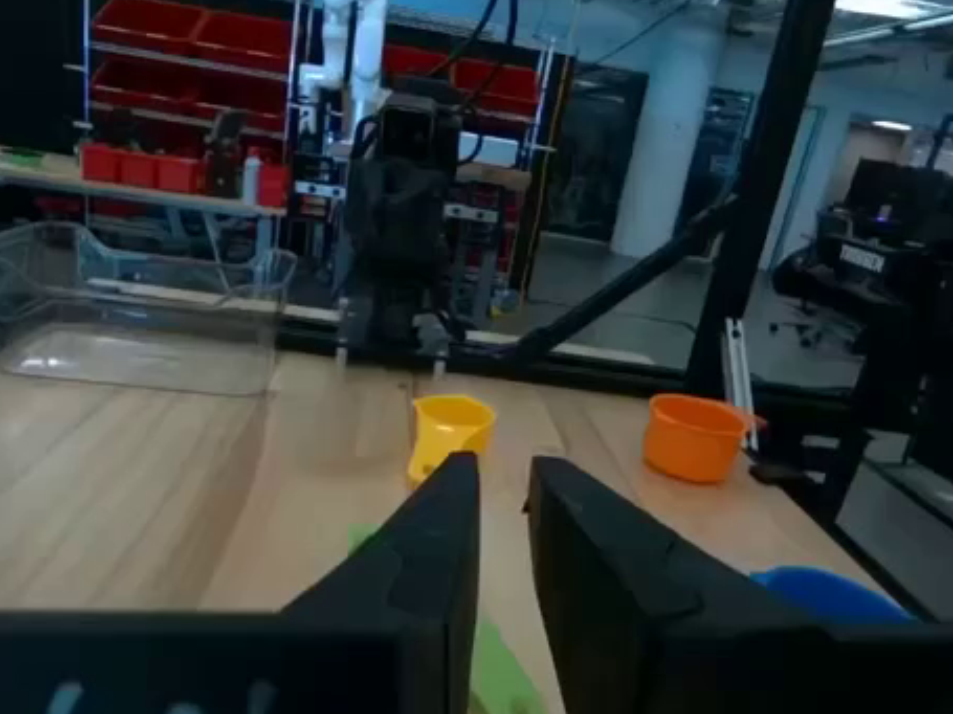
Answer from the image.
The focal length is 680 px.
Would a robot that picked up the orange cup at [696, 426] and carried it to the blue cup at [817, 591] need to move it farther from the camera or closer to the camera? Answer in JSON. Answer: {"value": "closer"}
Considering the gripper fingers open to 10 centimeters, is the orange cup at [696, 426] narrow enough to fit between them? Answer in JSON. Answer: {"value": true}
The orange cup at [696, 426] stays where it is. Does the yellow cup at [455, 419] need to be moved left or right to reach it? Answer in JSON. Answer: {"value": "right"}
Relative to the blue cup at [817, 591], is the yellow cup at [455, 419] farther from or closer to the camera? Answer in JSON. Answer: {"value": "farther"}
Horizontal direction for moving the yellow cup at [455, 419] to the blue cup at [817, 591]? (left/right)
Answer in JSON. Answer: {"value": "right"}
